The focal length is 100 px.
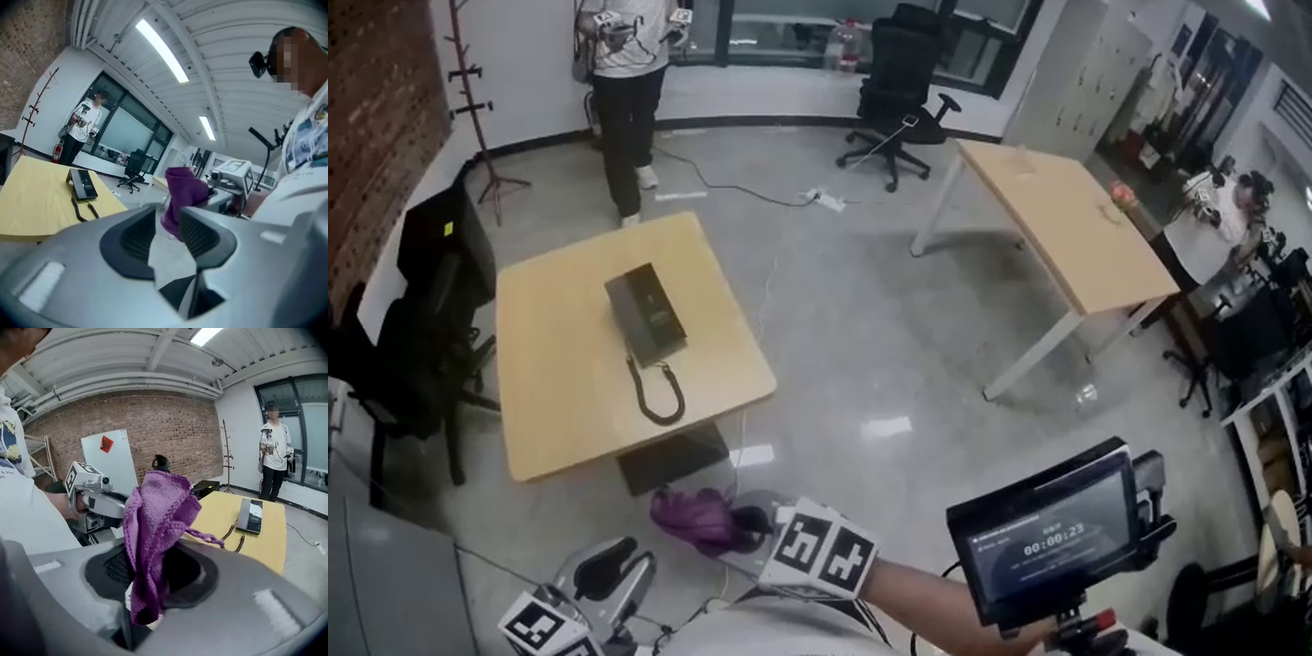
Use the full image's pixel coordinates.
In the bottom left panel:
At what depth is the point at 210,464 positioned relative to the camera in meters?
2.435

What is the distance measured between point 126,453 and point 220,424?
2756 mm

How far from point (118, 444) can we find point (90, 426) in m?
0.922

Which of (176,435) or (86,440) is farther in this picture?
(176,435)

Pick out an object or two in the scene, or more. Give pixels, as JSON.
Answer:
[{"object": "gift bag", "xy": [251, 515]}, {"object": "cloth", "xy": [156, 514]}]

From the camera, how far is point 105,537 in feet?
4.908

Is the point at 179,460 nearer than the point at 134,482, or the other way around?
the point at 134,482

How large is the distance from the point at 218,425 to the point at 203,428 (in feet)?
2.132

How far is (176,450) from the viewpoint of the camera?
1.928 meters

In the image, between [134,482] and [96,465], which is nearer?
[96,465]

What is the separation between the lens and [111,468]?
38.02 inches

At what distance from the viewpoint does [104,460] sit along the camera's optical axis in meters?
0.907

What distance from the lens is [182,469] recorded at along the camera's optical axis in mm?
2103

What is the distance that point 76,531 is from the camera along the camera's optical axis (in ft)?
2.199

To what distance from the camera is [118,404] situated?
4.011 ft

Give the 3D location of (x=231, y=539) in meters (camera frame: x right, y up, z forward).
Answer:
(0.306, -0.208, 0.372)

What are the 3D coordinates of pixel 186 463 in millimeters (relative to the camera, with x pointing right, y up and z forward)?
(516, 635, 2117)

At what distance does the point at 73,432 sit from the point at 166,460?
165.0 centimetres
